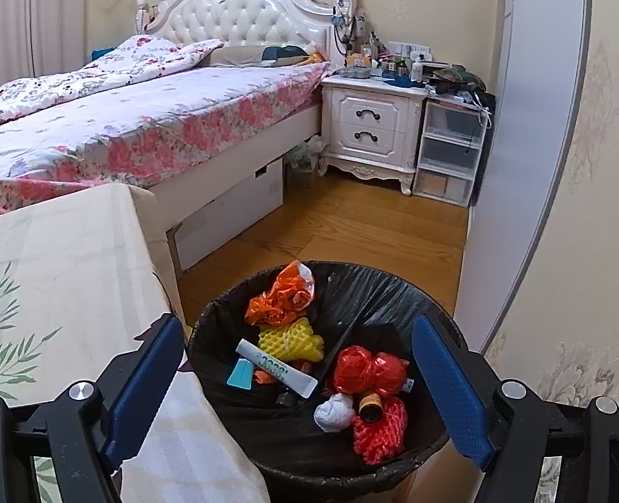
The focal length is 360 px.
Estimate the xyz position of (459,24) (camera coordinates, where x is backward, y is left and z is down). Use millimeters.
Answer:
(-1586, -870, -1271)

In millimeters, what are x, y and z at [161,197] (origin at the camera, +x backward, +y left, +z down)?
(-983, 440, -156)

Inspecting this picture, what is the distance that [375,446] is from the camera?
30.9 centimetres

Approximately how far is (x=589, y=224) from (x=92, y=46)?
370.9 cm

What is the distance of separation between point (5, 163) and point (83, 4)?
9.585 feet

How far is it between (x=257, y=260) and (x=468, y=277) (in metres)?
0.769

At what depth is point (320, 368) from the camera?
0.382m

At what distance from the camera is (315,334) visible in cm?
41.2

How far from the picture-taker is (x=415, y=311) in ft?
1.257

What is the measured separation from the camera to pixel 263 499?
6.20 inches

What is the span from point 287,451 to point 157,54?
247.6cm

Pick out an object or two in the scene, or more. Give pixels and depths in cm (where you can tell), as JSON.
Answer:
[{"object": "orange wrapper", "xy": [281, 299], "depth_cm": 38.3}, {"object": "wardrobe", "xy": [528, 86]}, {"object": "white wad", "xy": [334, 412], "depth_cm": 34.4}, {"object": "black-lined trash bin", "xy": [356, 293], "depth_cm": 41.7}, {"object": "yellow foam net", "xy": [290, 342]}, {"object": "white tube", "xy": [278, 368], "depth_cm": 36.8}]

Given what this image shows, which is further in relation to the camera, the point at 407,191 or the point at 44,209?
the point at 407,191

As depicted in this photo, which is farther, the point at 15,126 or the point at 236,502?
the point at 15,126

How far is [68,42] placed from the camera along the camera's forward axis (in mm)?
2202

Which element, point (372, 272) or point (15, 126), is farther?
point (15, 126)

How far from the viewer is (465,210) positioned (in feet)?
5.678

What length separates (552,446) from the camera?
6.0 cm
